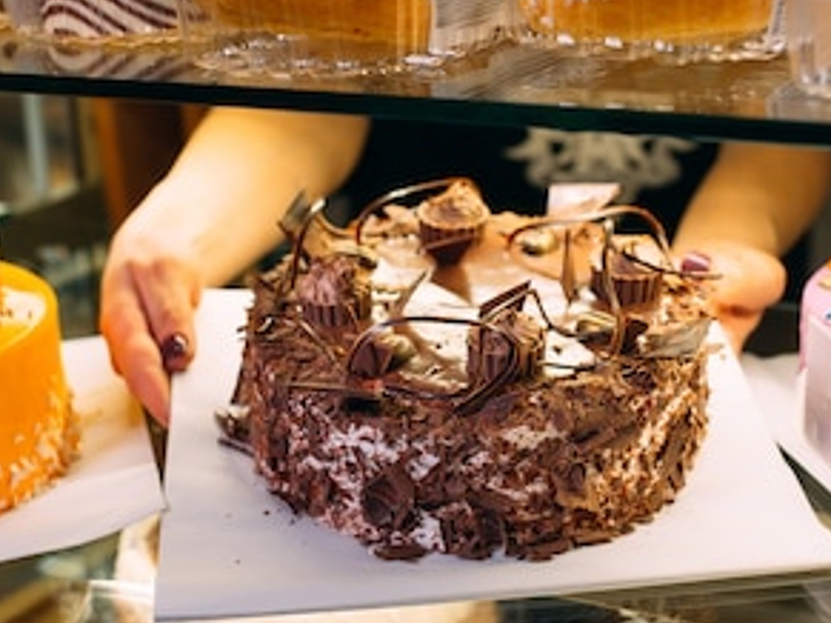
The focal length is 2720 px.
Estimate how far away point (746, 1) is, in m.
1.093
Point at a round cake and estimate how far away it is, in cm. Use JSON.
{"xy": [475, 375], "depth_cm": 121.0}
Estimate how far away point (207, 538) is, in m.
1.285
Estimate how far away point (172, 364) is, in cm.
145.1
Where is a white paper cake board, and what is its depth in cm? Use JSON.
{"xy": [338, 572], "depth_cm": 124.1}
